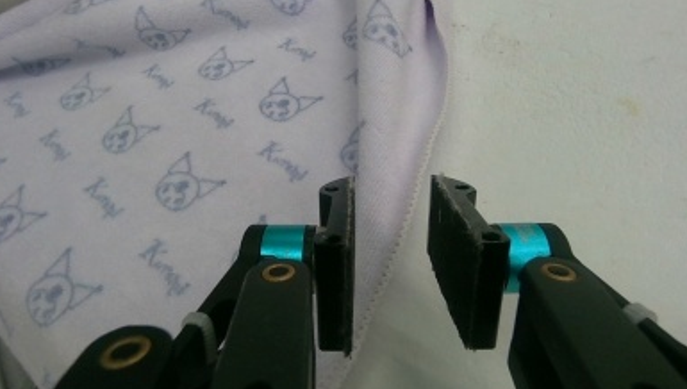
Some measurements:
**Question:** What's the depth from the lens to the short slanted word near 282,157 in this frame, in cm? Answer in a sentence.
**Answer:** In camera coordinates, the short slanted word near 282,157 has a depth of 15.0 cm.

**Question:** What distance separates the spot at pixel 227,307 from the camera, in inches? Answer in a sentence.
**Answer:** Looking through the camera, the spot at pixel 227,307 is about 2.8 in away.

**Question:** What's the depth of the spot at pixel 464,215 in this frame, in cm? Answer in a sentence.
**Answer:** From the viewpoint of this photo, the spot at pixel 464,215 is 8.0 cm away.

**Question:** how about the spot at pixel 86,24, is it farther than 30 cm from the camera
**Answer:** no

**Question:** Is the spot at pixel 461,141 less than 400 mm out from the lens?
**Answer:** yes

